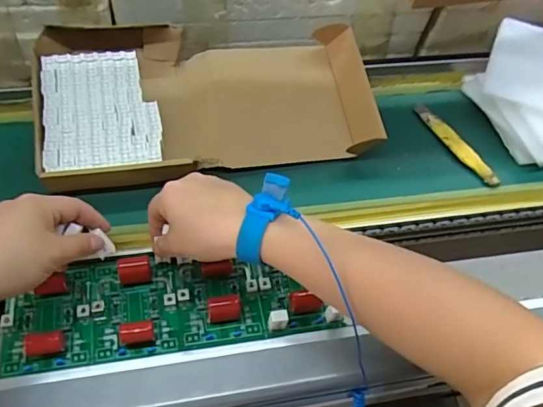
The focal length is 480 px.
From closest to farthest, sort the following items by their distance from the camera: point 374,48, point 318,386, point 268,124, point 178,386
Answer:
point 178,386
point 318,386
point 268,124
point 374,48

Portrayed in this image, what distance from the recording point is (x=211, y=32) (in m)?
0.653

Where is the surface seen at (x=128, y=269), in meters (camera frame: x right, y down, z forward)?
(-0.125, 0.058, 0.418)

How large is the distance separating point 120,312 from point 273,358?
137 millimetres

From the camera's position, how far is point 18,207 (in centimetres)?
34.0

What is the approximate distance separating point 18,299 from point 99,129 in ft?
0.577

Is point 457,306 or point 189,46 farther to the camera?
point 189,46

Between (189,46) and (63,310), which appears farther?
(189,46)

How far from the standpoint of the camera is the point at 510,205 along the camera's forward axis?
1.675ft

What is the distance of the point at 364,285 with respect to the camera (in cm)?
32.9

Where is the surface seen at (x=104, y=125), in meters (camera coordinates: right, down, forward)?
(-0.167, -0.078, 0.475)

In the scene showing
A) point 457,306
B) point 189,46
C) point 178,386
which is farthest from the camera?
point 189,46

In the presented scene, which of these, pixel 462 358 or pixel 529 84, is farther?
pixel 529 84

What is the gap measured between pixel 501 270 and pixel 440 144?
17.2 cm

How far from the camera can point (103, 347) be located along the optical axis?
0.398 metres

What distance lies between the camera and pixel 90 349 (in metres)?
0.396

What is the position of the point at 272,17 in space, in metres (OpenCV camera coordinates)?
(0.000, -0.254, 0.661)

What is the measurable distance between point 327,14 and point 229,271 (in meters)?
0.411

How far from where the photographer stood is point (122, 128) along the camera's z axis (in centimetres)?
47.6

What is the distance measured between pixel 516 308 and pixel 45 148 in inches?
16.50

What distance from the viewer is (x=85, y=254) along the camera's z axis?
1.251ft

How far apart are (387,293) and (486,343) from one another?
6.5 cm

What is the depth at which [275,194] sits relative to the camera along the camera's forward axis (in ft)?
1.169
